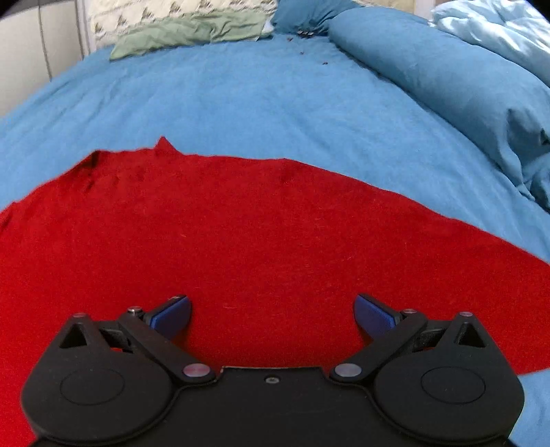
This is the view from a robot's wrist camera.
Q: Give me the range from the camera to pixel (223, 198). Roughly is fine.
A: 19cm
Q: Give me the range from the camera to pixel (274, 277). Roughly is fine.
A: 15cm
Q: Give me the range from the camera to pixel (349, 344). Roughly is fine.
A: 13cm
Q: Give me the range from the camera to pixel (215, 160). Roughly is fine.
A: 22cm
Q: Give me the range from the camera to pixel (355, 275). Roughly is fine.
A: 15cm
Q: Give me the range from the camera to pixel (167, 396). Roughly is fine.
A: 5cm
